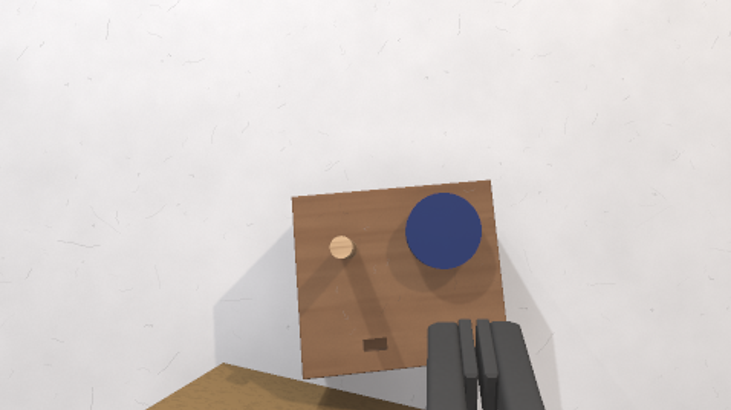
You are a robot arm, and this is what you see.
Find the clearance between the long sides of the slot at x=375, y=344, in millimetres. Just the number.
5

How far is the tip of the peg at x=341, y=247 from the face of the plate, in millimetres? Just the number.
36

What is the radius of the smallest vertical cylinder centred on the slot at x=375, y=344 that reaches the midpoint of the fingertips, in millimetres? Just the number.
29

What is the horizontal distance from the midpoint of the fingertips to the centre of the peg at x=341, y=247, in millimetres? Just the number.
39

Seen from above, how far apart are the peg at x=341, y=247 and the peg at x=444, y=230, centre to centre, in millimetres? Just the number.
42

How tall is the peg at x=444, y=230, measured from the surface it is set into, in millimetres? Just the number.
10

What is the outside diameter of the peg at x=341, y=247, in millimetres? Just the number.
8

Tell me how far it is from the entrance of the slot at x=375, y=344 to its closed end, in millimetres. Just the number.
6

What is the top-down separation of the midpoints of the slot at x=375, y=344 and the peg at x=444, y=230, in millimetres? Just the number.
56

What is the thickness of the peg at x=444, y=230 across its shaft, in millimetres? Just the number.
32

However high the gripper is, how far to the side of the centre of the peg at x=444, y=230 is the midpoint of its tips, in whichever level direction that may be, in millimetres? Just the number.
28

